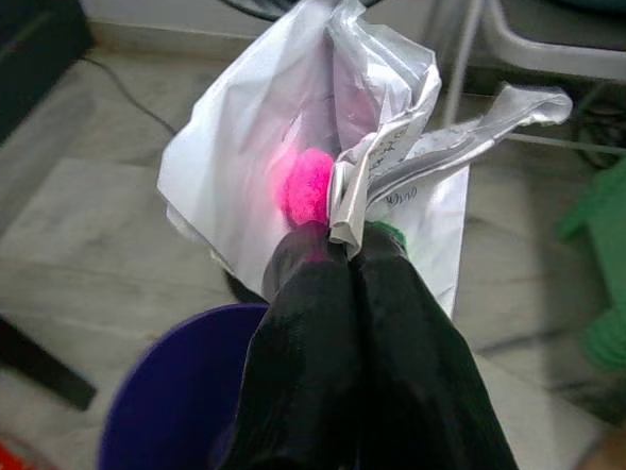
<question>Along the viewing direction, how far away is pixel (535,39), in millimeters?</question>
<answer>about 650 millimeters</answer>
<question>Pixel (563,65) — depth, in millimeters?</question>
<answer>about 654 millimeters</answer>
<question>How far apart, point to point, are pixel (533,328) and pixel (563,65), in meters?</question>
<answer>about 0.458 meters</answer>
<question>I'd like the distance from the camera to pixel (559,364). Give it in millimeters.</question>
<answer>about 780 millimeters</answer>
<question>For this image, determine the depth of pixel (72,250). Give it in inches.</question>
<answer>about 33.5 inches</answer>
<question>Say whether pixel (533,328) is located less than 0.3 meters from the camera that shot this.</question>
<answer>no</answer>
